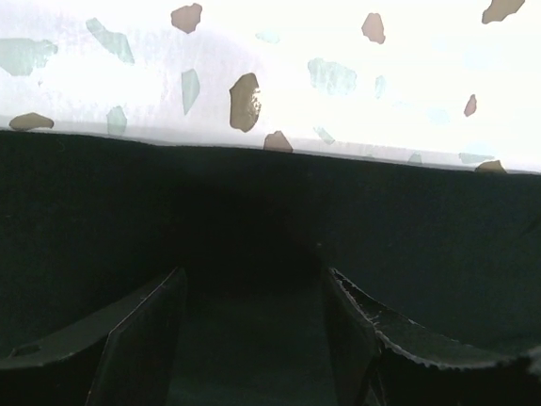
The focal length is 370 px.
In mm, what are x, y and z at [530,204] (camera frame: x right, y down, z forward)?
(116, 1, 161)

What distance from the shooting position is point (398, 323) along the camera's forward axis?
87mm

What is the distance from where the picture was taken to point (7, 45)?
0.121 m

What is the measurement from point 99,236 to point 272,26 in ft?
0.332

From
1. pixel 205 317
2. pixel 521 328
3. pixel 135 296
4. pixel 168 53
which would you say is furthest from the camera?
pixel 521 328

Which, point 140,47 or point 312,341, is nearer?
point 140,47

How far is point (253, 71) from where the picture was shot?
0.134 meters

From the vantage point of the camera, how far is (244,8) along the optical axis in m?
0.127

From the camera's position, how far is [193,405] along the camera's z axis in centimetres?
17.1

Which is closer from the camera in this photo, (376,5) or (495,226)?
(376,5)

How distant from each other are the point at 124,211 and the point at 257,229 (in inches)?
2.03

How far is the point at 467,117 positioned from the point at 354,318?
0.105 metres

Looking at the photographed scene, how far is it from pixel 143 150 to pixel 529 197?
0.538 feet

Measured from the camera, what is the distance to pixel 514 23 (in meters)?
0.141

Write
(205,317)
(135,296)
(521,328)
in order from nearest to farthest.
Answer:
1. (135,296)
2. (205,317)
3. (521,328)

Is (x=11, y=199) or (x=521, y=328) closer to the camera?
(x=11, y=199)

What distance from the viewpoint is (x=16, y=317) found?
0.146 m

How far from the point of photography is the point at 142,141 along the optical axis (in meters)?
0.135

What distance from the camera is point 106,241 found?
0.465 ft

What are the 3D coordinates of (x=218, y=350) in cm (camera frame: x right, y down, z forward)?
(-2.3, 6.7, 16.3)

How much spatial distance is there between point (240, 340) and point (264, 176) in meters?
0.075

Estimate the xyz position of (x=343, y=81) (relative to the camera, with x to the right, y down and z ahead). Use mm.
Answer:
(28, -46, 139)
